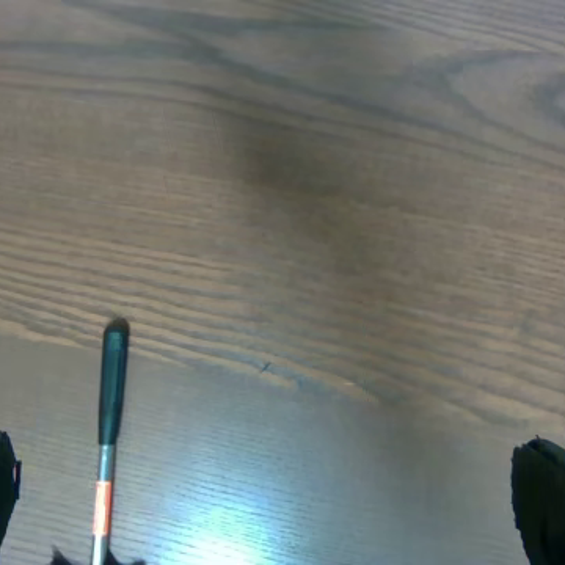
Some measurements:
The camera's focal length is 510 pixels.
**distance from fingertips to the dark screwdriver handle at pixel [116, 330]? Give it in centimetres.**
around 29.3 cm

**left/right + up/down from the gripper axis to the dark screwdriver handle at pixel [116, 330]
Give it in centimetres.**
left 10.7 cm, then down 12.0 cm

